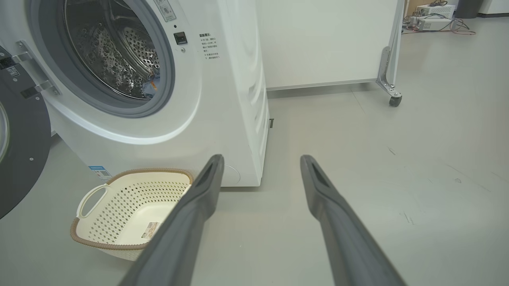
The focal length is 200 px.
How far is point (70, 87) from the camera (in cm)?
48.3
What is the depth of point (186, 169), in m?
0.606
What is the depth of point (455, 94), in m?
0.917
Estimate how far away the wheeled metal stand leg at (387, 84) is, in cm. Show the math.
Physical span ≈ 25.0 cm
Edge pixels: (381, 56), (392, 106)
Apparent span = √((392 − 381)² + (106 − 56)²) = 51 px
Distance from the camera = focal length × physical span ÷ apparent span = 200 × 25.0 ÷ 51 = 98.0 cm
